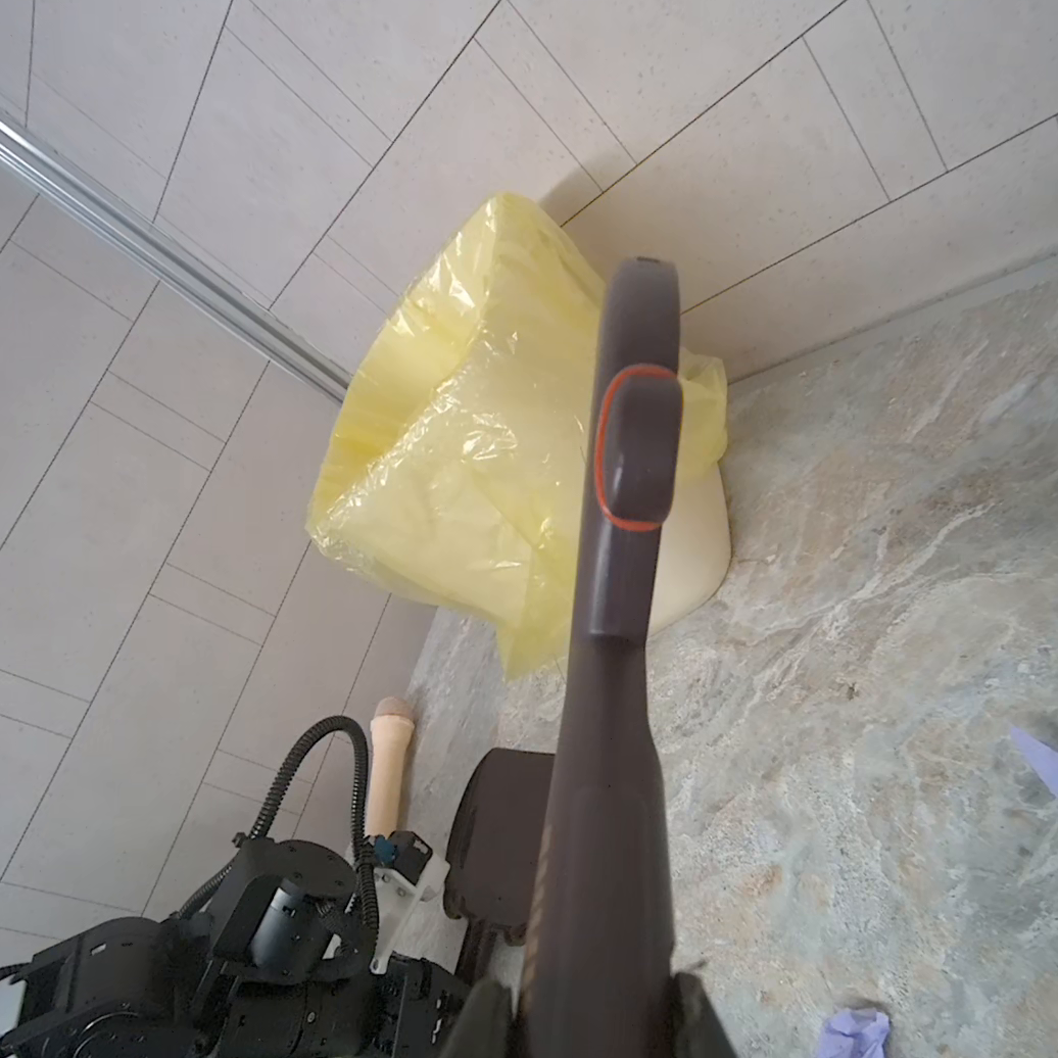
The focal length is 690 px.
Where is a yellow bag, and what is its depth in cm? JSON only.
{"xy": [451, 474], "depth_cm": 41.0}
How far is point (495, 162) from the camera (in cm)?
54.8
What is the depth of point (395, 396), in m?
0.575
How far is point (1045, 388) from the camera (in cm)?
41.5
